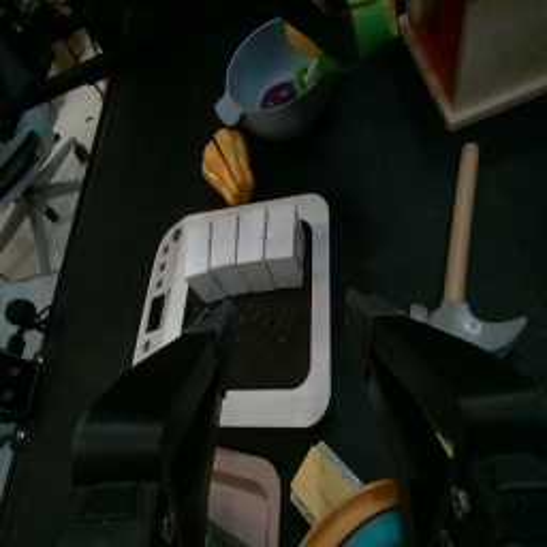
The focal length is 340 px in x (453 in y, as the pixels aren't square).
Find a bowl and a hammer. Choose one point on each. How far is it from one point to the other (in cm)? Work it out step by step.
Bowl: pixel (266, 60), depth ~ 38.9 cm
Hammer: pixel (454, 317), depth ~ 23.3 cm
Gap in the image plane ~ 24.8 cm
Depth gap = 38.9 - 23.3 = 15.6 cm
Distance = sqrt(gap in the image plane**2 + depth gap**2) = sqrt(24.8**2 + 15.6**2) = 29.3 cm
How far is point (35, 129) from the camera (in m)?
1.157
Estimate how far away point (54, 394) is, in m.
0.331
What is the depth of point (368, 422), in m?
0.235
